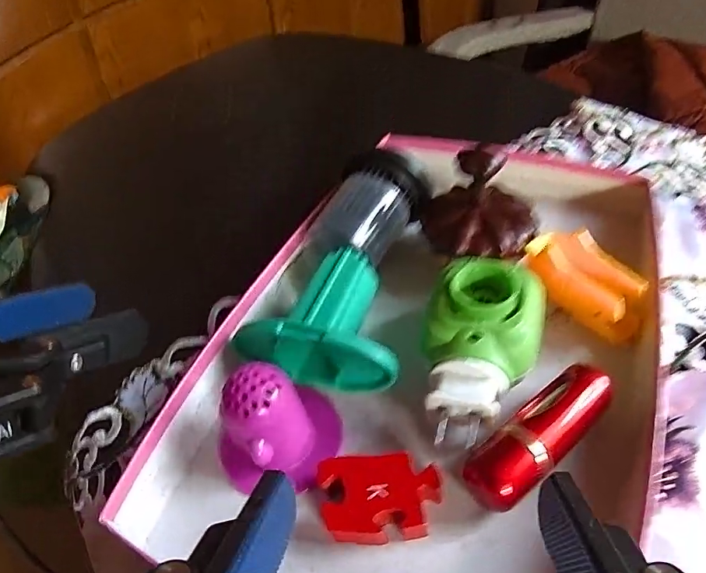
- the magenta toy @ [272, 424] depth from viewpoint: 17 centimeters.
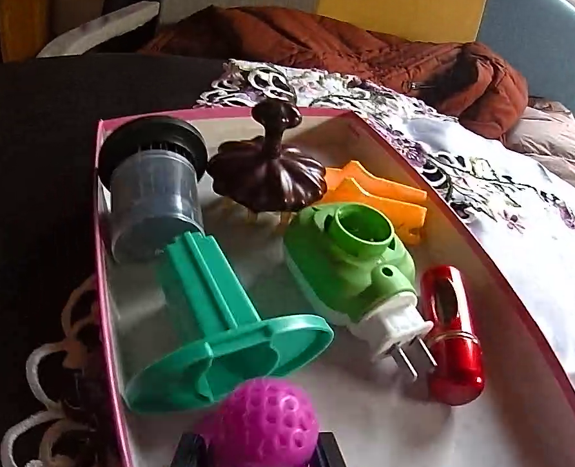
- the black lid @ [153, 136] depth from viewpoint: 18 centimeters.
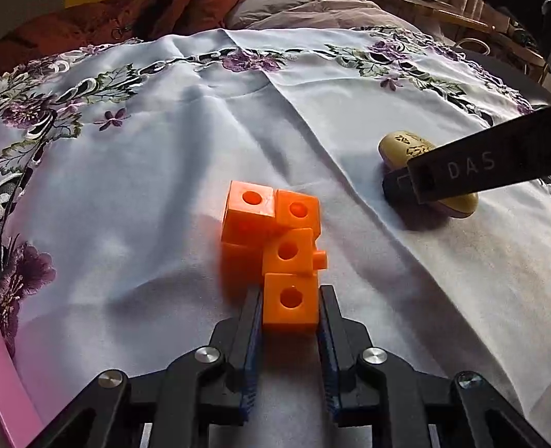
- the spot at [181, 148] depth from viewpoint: 19 centimeters.
